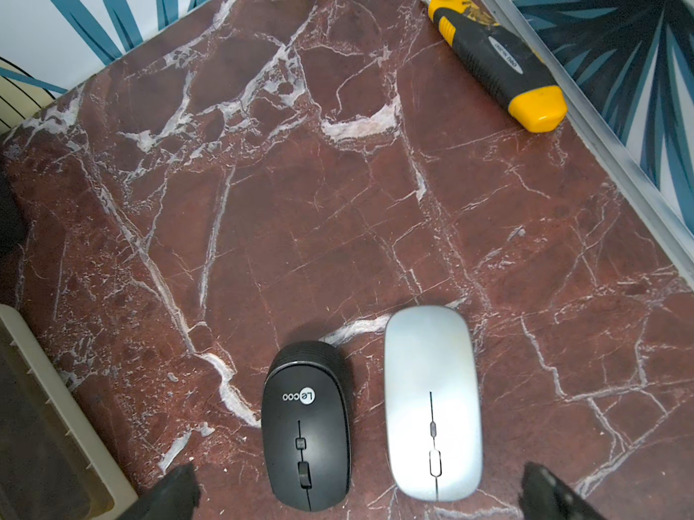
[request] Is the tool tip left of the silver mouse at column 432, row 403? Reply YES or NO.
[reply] YES
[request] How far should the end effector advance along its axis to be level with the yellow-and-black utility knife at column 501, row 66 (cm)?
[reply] Approx. 21.6 cm.
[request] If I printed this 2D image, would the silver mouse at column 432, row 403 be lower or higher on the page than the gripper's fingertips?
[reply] In the 2D image, the silver mouse at column 432, row 403 appears higher than the gripper's fingertips.
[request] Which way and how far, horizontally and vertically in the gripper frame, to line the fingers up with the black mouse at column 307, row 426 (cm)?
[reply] The in-plane displacement from the gripper axis to the black mouse at column 307, row 426 amounts to 3.1 cm to the left and 7.3 cm down.
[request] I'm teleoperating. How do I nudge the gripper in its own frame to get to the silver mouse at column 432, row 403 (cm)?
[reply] Measured from the fingertips in the gripper frame, the silver mouse at column 432, row 403 lies 4.4 cm to the right, 5.7 cm down and 8.9 cm forward.
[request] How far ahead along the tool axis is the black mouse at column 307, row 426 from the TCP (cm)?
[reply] 8.6 cm or so.
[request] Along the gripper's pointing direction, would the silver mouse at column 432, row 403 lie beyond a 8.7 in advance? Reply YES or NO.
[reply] NO
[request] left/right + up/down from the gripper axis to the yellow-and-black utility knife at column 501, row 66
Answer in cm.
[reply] In the tool frame, pointing the fingers straight at the yellow-and-black utility knife at column 501, row 66 calls for a shift of 10.1 cm to the right and 11.6 cm up.
